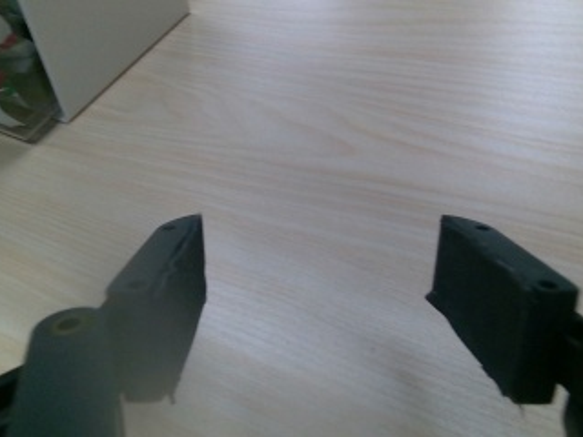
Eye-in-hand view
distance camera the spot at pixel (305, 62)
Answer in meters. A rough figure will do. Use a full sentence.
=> The distance from the camera to the spot at pixel (305, 62) is 0.23 meters.
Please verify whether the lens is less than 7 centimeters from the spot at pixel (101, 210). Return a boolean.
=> false
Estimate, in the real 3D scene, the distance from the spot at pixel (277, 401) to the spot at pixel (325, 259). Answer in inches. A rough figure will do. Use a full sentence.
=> The real-world distance between the spot at pixel (277, 401) and the spot at pixel (325, 259) is approximately 2 inches.
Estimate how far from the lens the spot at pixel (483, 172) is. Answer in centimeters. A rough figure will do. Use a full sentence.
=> The spot at pixel (483, 172) is at a depth of 18 centimeters.
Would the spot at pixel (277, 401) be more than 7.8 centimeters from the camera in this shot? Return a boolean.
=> true
